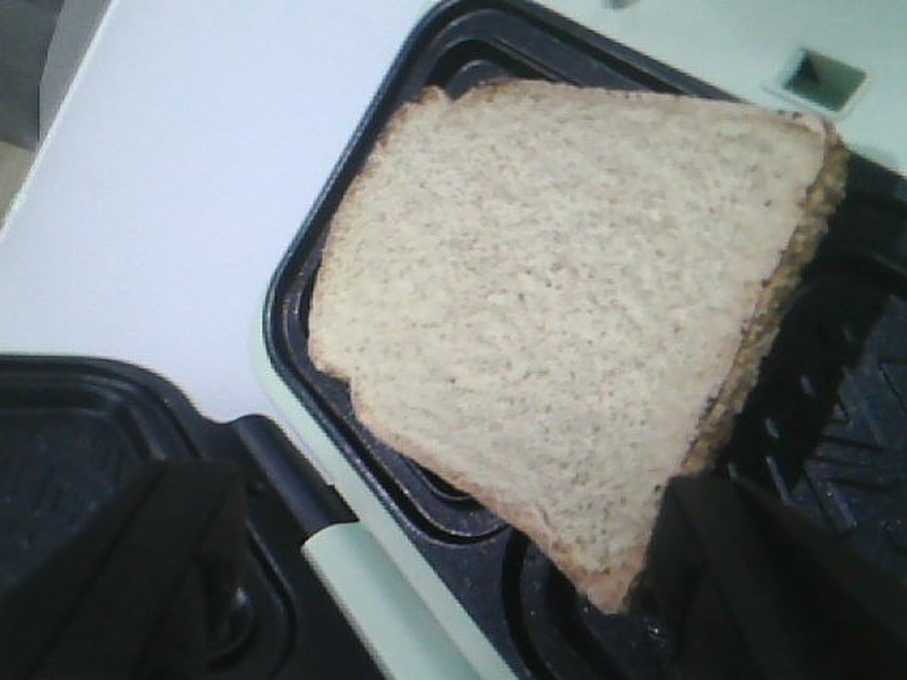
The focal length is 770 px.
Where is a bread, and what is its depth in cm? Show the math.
Position in the image: (560, 269)
Endpoints: (441, 475), (668, 95)
Apparent size = √((668 − 441)² + (475 − 95)²) = 443 px
Physical size ≈ 10.1 cm
Distance from the camera = focal length × physical size / apparent size = 770 × 10.1 / 443 = 17.6 cm
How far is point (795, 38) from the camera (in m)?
0.17
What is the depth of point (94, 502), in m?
0.20
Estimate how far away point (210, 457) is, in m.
0.23
